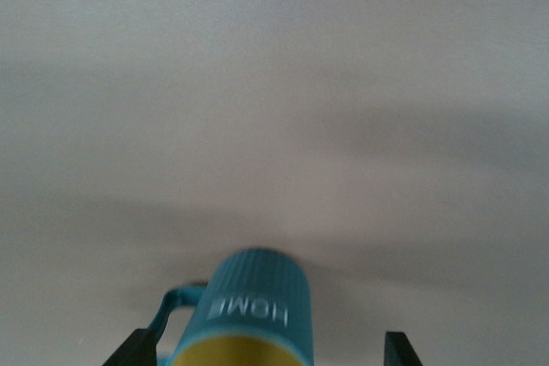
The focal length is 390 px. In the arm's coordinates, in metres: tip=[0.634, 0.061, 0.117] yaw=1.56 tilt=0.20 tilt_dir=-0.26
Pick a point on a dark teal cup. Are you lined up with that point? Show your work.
Dark teal cup: pixel (257, 334)
Where the gripper would land: (290, 228)
Offset right in the image ≈ -0.012 m
Offset up in the image ≈ -0.023 m
Image right, in the arm's axes = (cos(yaw), sin(yaw)) = (cos(1.56), sin(1.56)) = (0.011, 1.000)
Image up, in the arm's axes = (-sin(yaw), cos(yaw)) = (-1.000, 0.011)
Move = offset right × image right + offset up × image up = -0.012 × (0.011, 1.000) + (-0.023) × (-1.000, 0.011) = (0.023, -0.012) m
Goal = tip + move = (0.634, 0.061) + (0.023, -0.012) = (0.657, 0.049) m
Distance to move = √(0.023² + (-0.012)²) = 0.026 m
Lined up (within 0.02 m)? 0.026 ≥ 0.02, so no
